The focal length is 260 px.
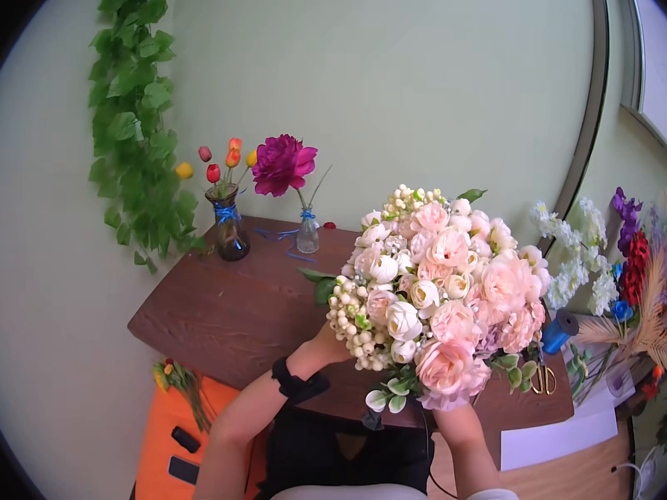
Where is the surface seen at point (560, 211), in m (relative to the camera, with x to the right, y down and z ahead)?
(0.739, -0.127, 0.583)

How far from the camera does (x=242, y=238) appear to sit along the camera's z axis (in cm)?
74.6

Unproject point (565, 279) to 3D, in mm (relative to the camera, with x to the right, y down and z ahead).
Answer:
(687, 89, 523)

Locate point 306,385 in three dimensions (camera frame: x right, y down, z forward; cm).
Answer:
(-4.2, 19.3, 32.9)

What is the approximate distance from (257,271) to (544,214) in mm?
848

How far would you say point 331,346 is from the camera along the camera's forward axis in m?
0.339

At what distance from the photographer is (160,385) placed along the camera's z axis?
65.4 cm

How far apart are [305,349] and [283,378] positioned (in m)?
0.053

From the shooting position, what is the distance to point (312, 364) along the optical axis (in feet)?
1.058

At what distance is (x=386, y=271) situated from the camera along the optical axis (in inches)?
9.00

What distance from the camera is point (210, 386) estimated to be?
0.718 m

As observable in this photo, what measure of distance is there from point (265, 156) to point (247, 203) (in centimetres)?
43.9

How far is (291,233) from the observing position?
83.2 centimetres

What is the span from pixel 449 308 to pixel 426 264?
50 mm

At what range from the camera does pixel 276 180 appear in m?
0.516

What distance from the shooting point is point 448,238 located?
0.714 ft
